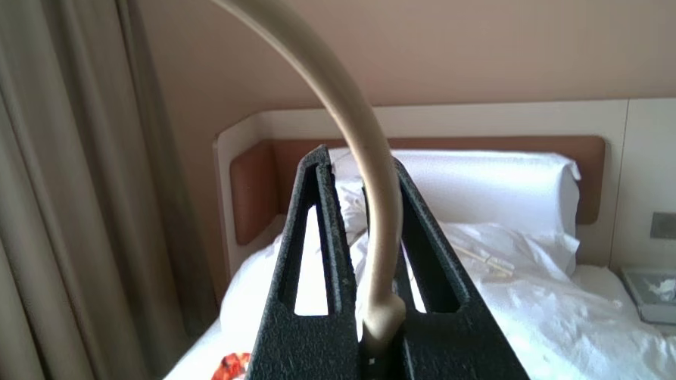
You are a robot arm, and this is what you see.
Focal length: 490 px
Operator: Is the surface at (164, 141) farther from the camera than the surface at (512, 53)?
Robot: Yes.
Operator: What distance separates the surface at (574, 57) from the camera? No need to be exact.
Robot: Approx. 5 ft.
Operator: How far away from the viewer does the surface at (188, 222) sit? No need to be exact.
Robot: Approx. 7 ft.
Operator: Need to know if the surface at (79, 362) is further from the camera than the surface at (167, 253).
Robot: No.
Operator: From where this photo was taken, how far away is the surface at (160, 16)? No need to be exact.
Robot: Approx. 6 ft.
